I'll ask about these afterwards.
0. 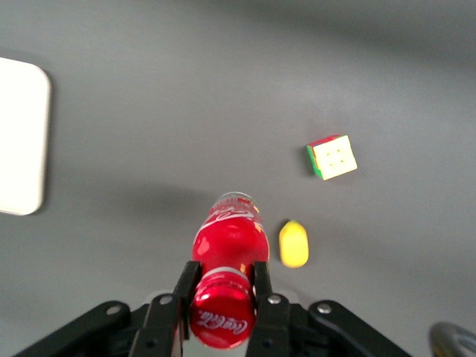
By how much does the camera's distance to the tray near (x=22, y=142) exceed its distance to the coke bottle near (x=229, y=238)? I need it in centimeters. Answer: 33.3 cm
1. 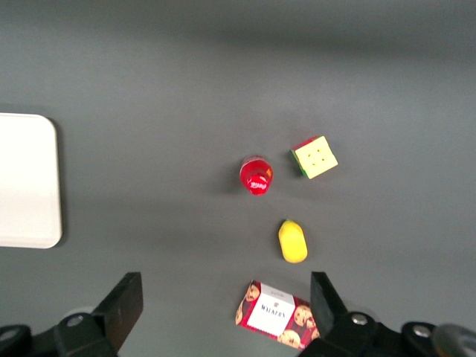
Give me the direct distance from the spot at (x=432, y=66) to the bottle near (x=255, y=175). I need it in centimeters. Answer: 38.9 cm
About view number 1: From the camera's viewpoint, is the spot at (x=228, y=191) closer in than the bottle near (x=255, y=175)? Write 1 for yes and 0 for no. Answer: 0
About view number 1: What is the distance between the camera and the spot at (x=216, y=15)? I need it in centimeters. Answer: 50.3 cm
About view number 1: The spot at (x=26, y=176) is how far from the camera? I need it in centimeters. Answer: 55.0 cm
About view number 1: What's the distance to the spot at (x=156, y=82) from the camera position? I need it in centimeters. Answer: 52.4 cm
